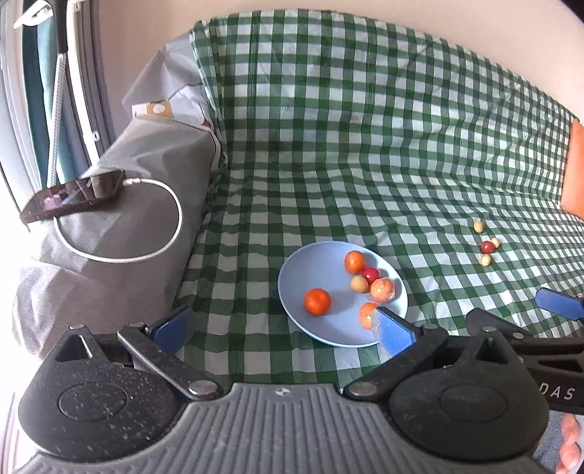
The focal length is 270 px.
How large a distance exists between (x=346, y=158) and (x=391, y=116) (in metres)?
0.171

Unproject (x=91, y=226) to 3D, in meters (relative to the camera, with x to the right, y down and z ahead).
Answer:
(-0.208, -0.018, 0.239)

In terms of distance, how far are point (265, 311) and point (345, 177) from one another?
0.403 m

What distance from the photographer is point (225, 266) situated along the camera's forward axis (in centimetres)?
41.4

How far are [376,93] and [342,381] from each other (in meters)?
0.639

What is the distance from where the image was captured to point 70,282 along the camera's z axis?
189 millimetres

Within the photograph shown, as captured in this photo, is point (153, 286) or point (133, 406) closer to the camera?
point (133, 406)

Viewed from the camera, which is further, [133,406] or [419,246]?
[419,246]

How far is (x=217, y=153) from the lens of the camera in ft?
1.751

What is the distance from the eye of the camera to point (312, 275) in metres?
0.409

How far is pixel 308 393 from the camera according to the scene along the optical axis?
2.31 inches

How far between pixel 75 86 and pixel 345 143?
2.417ft

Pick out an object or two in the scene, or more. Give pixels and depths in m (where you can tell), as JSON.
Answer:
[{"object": "phone", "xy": [73, 195], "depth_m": 0.253}, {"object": "white charging cable", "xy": [146, 257]}, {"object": "grey covered armrest", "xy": [120, 204], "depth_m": 0.272}, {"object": "orange cushion", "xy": [575, 168]}, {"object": "light blue plate", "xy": [292, 281], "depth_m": 0.387}]

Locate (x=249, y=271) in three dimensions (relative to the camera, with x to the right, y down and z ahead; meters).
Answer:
(-0.054, 0.043, 0.409)

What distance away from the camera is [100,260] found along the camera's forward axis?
21.5cm

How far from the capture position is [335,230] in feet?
1.644

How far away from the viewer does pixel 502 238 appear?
1.681 feet

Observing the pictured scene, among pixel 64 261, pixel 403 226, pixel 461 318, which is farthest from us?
pixel 403 226
